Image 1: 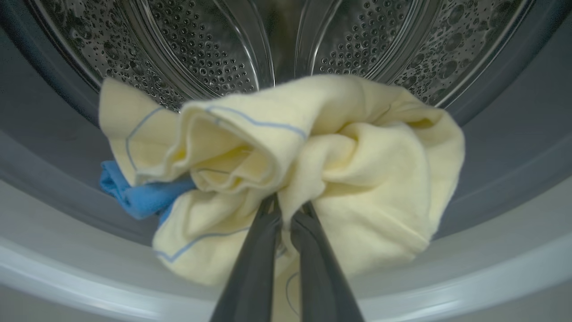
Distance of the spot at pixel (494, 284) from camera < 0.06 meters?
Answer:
Nope.
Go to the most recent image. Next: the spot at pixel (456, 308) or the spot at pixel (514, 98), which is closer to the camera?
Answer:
The spot at pixel (514, 98).
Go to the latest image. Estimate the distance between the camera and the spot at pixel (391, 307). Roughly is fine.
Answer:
~0.16 meters.
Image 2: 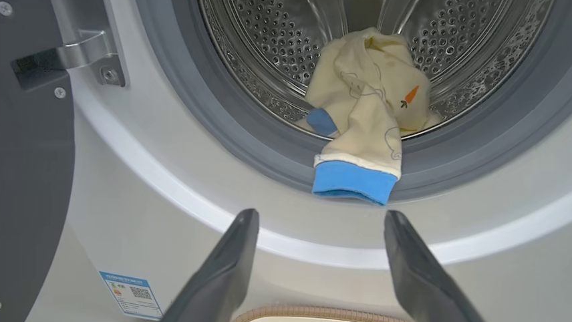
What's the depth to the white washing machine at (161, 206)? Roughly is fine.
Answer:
~0.30 meters.
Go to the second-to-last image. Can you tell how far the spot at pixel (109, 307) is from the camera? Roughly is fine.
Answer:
~0.13 meters.
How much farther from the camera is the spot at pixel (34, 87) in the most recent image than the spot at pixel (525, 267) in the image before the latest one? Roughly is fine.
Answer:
0.09 meters.
